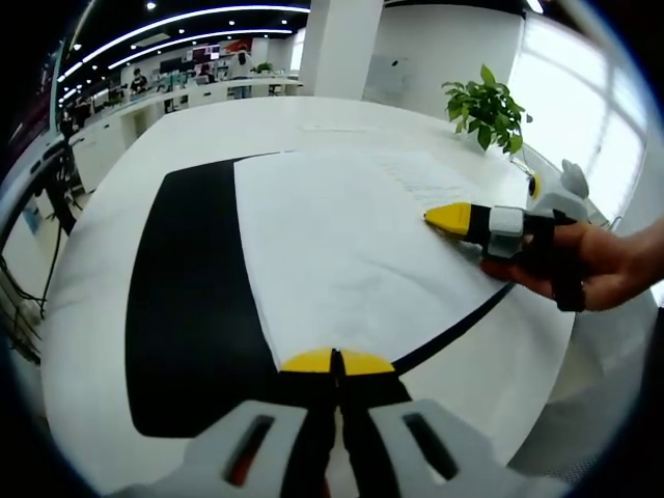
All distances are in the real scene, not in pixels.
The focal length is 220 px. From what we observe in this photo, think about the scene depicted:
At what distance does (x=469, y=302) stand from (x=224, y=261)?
20.2cm

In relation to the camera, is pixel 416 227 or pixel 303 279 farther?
pixel 416 227

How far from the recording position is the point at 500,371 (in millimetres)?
117

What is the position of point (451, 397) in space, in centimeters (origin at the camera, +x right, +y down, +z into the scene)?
(7.9, 10.0, 10.6)

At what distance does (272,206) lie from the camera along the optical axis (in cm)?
20.9

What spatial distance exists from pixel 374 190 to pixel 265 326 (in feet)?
0.641

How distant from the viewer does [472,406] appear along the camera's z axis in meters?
0.100

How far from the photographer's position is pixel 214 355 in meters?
0.107

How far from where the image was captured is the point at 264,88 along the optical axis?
3576 mm

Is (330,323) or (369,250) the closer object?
(330,323)

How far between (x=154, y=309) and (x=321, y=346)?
4.93 inches

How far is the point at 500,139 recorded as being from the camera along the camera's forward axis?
64.8 cm

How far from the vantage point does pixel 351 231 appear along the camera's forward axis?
0.196m

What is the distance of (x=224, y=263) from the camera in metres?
0.156

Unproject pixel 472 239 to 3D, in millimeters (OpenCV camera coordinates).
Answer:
(133, -9, 181)

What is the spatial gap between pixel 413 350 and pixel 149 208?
300mm

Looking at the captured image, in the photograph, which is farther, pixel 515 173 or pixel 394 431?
pixel 515 173

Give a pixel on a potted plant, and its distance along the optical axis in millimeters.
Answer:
(481, 103), 551 millimeters
